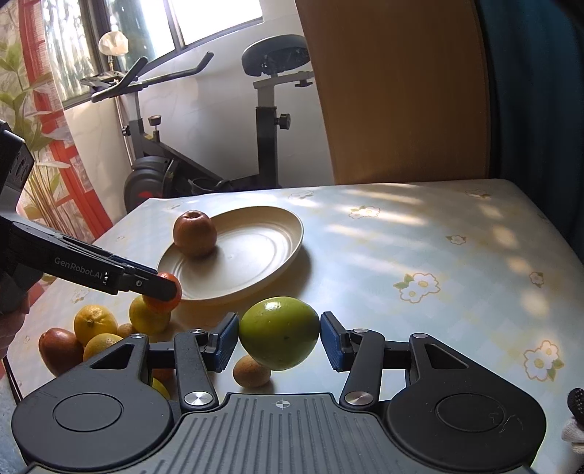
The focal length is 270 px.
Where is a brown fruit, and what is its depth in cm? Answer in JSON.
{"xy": [193, 231], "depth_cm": 34.1}
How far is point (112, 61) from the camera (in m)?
1.030
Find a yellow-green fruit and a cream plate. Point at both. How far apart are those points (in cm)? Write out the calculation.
Yellow-green fruit: pixel (280, 328), depth ≈ 12.8 cm
Cream plate: pixel (258, 239), depth ≈ 36.8 cm
Offset across the image ≈ 6.4 cm
Depth offset = 36.8 - 12.8 = 24.0 cm
Straight-line distance = √(offset across the image² + depth offset²) = √(6.4² + 24.0²) = 24.8 cm
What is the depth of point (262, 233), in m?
0.376
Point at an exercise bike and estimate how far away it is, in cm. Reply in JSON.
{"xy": [163, 171], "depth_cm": 99.8}
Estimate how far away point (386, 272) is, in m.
0.265
